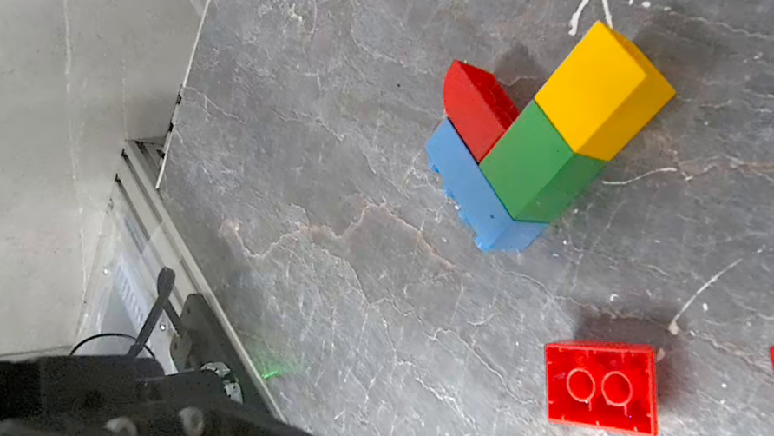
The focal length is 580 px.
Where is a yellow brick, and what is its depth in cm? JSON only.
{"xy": [602, 94], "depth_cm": 22.8}
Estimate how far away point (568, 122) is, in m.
0.24
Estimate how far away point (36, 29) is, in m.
0.52
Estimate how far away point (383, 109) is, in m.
0.36
